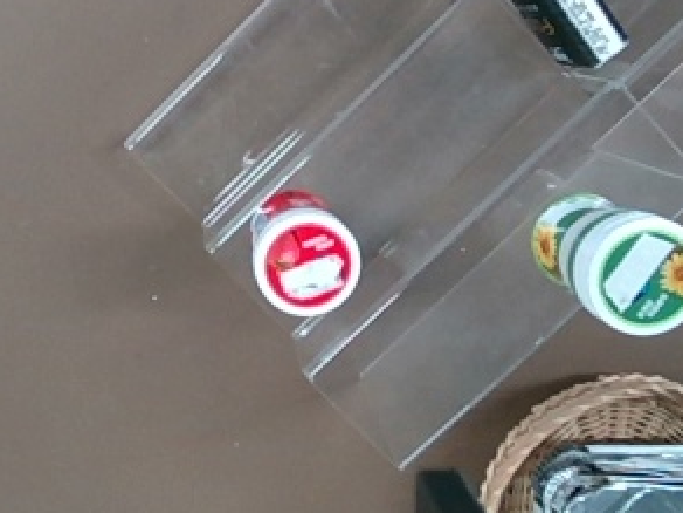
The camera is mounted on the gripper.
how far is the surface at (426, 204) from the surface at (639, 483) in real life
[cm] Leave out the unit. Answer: 22.2
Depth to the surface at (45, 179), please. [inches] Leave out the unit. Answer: 23.8
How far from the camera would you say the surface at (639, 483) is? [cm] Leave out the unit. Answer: 65.0
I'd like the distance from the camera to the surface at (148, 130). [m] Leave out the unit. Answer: 0.601
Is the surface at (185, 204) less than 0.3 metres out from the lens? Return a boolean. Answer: false
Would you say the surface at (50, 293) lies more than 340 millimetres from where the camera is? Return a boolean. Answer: true
